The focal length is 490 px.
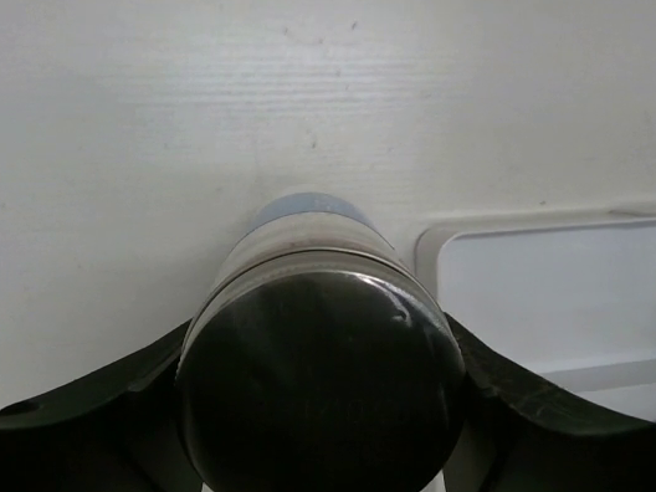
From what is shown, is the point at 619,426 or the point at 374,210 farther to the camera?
the point at 374,210

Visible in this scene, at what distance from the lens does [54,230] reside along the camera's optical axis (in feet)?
0.847

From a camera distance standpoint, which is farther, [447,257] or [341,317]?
[447,257]

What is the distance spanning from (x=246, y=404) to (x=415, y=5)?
246mm

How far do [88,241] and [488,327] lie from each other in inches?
9.26

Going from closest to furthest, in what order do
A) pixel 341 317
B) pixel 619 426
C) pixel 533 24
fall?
pixel 619 426 → pixel 341 317 → pixel 533 24

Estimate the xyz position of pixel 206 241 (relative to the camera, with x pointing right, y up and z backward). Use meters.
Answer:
(-0.066, 0.002, -0.270)

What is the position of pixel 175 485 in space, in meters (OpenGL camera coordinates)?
(-0.033, -0.052, -0.103)

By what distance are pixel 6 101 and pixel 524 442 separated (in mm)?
278

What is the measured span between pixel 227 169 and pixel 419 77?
11.8 centimetres

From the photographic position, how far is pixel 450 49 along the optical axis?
274mm

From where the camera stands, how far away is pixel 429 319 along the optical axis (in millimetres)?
97

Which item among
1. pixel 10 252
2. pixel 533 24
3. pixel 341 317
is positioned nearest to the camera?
pixel 341 317

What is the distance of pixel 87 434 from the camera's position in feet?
0.229

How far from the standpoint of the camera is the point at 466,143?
11.16 inches

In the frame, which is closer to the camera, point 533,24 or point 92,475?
point 92,475

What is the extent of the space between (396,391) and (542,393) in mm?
28

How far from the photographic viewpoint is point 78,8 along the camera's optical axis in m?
0.246

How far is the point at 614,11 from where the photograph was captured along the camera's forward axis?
0.934 ft

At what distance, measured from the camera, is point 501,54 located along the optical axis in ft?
0.915

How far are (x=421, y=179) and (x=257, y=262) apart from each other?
0.195 meters

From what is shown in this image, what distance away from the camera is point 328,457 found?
97mm

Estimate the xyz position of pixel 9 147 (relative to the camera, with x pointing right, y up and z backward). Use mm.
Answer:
(-160, 49, -250)
